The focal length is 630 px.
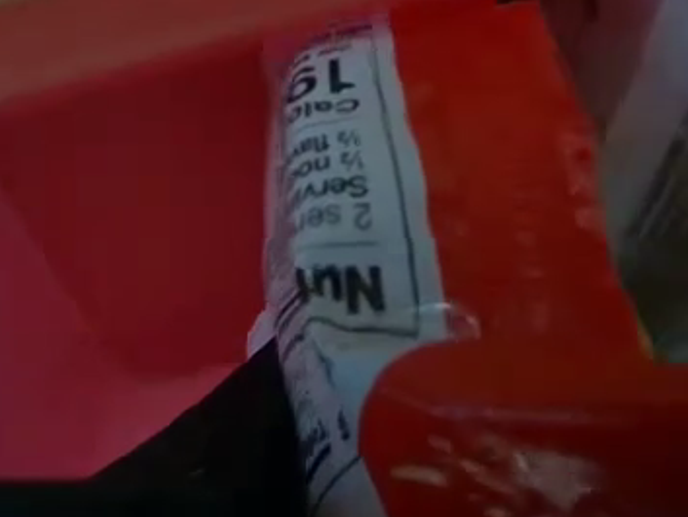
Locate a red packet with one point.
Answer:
[579,461]

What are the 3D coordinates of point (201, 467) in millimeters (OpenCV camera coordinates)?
(-14, 20, 61)

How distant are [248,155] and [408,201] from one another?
6.8cm

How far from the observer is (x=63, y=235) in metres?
0.14

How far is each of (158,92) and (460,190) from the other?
7.3cm

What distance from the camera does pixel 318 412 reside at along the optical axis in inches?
2.64

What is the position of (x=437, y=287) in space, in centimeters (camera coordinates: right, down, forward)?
(1.0, 0.3, 7.0)

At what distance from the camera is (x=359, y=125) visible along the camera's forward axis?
0.278 feet

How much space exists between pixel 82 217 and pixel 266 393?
0.260 feet

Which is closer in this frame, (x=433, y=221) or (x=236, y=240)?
(x=433, y=221)

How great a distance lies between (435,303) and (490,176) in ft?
0.06

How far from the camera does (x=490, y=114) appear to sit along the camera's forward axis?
8.4 cm

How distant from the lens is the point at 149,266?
0.15 m

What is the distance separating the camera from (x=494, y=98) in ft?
0.28

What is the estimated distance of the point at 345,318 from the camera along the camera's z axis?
0.07 metres

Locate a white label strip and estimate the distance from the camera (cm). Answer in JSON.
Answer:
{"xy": [334, 188], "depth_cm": 7.9}

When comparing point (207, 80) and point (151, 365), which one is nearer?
point (207, 80)

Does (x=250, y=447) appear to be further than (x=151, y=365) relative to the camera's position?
No

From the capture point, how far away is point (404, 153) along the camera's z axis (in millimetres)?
81
